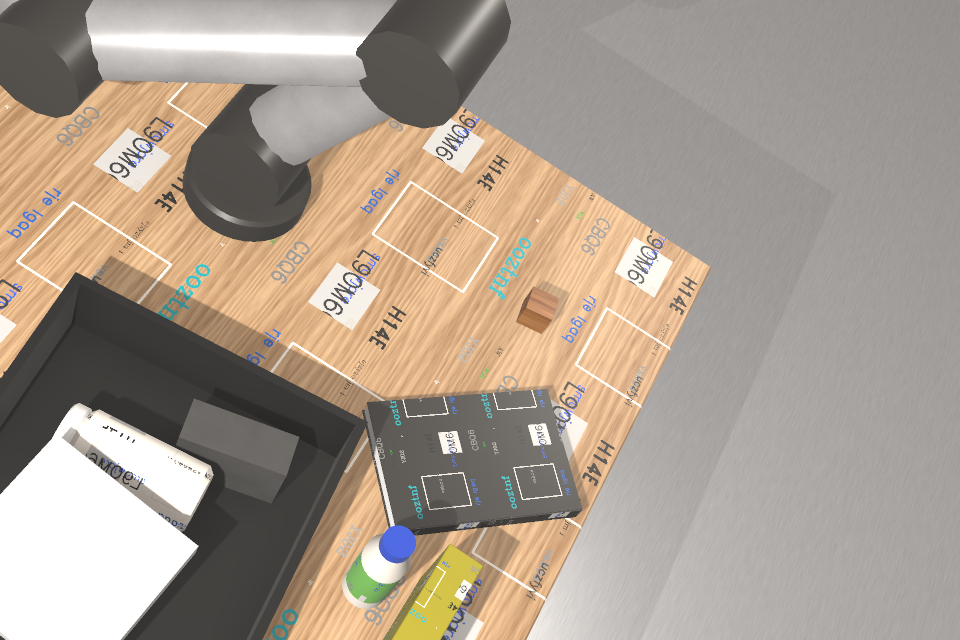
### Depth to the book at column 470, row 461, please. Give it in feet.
About 5 feet.

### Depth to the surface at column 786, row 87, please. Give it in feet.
About 10 feet.

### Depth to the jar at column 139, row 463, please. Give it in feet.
About 4 feet.

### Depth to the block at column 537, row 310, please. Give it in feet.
About 5 feet.

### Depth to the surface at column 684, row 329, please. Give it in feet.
About 9 feet.

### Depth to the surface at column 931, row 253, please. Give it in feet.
About 10 feet.

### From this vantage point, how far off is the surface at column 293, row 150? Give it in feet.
About 4 feet.

